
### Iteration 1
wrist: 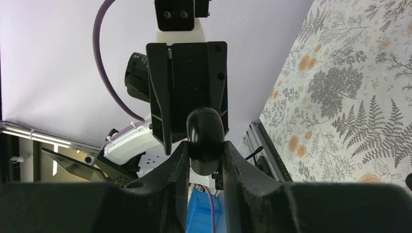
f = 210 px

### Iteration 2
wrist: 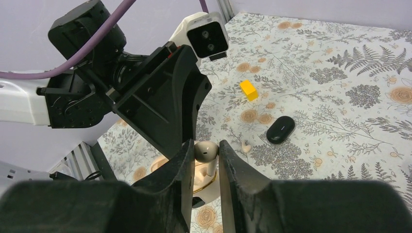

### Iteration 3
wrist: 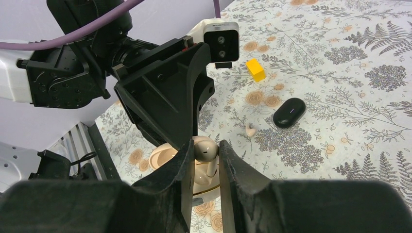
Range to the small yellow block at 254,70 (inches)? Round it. 18
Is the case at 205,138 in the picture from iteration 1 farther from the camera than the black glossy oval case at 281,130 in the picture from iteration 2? No
